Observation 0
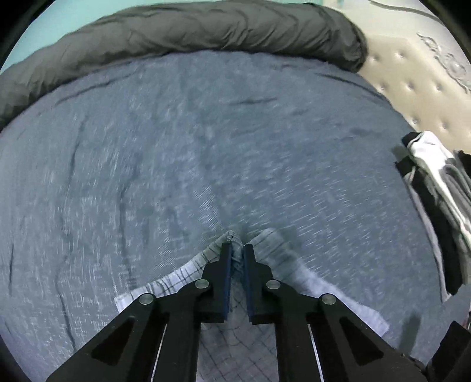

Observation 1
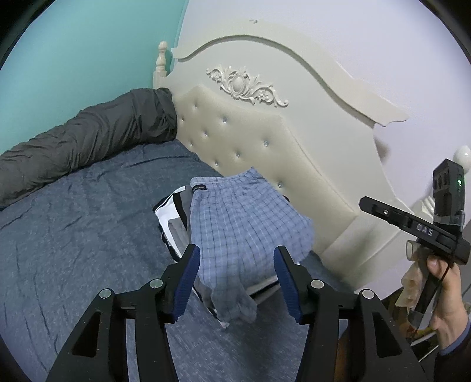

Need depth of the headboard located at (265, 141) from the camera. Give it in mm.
536 mm
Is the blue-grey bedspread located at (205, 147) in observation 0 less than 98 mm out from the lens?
no
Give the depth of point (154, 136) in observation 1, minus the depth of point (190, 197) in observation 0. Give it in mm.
600 mm
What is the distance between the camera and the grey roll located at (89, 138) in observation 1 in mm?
602 mm
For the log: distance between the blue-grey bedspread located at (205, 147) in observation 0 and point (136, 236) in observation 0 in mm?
141 mm
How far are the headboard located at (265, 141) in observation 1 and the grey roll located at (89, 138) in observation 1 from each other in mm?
792 mm
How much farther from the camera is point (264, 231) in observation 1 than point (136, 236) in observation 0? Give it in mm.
129 mm
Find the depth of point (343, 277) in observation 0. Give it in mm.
173 mm
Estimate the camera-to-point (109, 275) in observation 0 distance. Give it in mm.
136 mm
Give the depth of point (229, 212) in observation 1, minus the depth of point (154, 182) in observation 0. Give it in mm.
119 mm
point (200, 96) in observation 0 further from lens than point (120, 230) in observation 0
yes
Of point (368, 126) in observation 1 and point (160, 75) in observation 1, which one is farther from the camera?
point (160, 75) in observation 1
